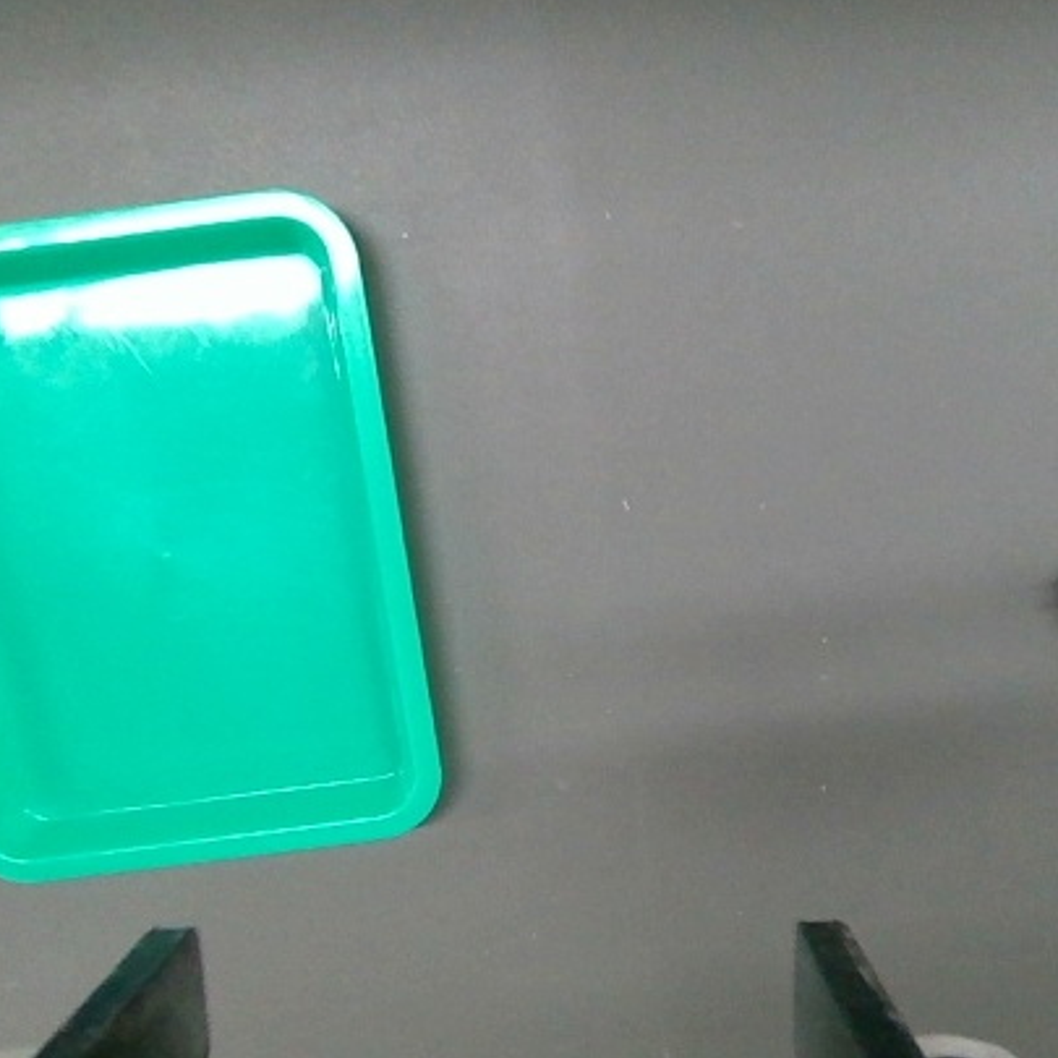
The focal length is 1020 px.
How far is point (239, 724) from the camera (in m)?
0.560
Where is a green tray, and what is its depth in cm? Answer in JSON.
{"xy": [116, 421], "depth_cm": 52.3}
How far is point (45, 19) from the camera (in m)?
0.483
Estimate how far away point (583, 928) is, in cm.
59.3
